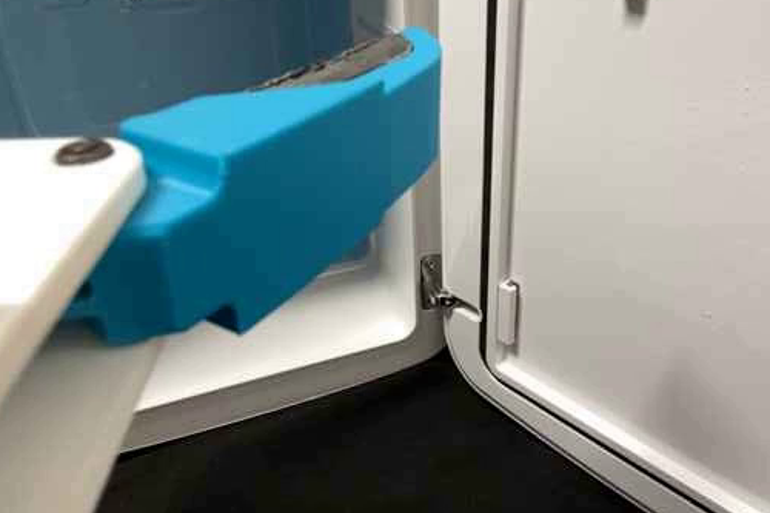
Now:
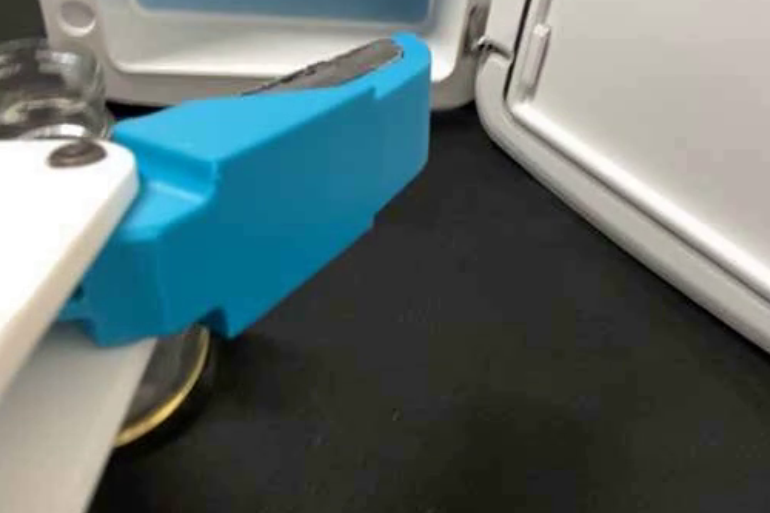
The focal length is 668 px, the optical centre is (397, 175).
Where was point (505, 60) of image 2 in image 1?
[475, 314]
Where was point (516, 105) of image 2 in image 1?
[498, 364]
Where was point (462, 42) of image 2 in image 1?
[418, 295]
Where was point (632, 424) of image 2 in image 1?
out of view
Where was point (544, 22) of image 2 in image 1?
[509, 275]
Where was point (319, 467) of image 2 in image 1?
out of view
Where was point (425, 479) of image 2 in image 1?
out of view
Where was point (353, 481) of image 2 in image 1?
out of view
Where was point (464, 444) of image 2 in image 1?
out of view
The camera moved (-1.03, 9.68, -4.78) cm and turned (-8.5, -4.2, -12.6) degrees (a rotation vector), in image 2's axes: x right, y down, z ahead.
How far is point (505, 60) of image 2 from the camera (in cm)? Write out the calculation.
Match in image 1: (475, 314)
Lens distortion: small
Corrected for the turn = (475, 314) rotated by (8.5, 4.2, 12.6) degrees = (501, 233)
Disparity in y = 233 - 60 = 173 px
Pixels from centre = 233 - 175 = 58 px
Depth = (focal length * move down - pixels from centre * move ahead) / disparity = (668 * 9.68 - 58 * (-4.78)) / 173 = (6466.24 - (-277.24)) / 173 = 6743.48 / 173 = 39.0 cm
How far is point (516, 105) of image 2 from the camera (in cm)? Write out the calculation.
Match in image 1: (498, 364)
Lens distortion: small
Corrected for the turn = (498, 364) rotated by (8.5, 4.2, 12.6) degrees = (512, 285)
Disparity in y = 285 - 105 = 180 px
Pixels from centre = 285 - 175 = 110 px
Depth = (focal length * move down - pixels from centre * move ahead) / disparity = (668 * 9.68 - 110 * (-4.78)) / 180 = (6466.24 - (-525.8)) / 180 = 6992.04 / 180 = 38.8 cm
